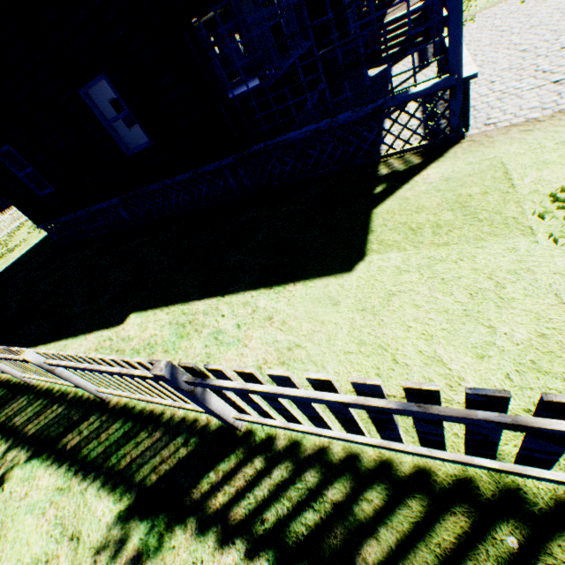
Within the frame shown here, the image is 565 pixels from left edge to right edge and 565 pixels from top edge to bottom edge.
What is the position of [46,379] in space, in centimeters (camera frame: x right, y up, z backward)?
(-400, -164, -479)

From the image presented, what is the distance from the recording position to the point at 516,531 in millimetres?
1814

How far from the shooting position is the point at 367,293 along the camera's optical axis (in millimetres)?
3639

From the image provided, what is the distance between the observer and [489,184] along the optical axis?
411 cm

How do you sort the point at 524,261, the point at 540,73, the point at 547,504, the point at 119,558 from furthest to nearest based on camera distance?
the point at 540,73, the point at 524,261, the point at 119,558, the point at 547,504

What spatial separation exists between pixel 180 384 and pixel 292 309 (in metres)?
1.96

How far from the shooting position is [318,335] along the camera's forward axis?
3496 millimetres

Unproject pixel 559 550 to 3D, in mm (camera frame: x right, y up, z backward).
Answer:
(1667, -1613, -1701)

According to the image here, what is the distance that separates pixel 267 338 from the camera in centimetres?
380

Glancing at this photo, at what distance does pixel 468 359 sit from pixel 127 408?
426 cm

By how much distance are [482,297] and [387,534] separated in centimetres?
233

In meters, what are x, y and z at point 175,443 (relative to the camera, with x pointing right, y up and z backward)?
(-1.24, -1.87, -3.27)

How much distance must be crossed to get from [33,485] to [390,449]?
457 cm

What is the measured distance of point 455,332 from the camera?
285cm

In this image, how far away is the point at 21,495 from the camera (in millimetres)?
3662

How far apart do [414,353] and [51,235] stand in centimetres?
1437

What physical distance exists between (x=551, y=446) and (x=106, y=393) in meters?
4.72

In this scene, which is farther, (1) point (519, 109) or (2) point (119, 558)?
(1) point (519, 109)

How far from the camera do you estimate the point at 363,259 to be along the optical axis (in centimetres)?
411

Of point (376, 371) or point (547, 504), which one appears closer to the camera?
point (547, 504)

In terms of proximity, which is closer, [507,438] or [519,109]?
[507,438]

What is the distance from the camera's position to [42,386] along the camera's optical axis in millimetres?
5234

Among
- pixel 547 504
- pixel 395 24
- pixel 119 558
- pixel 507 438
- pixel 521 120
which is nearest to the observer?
pixel 547 504
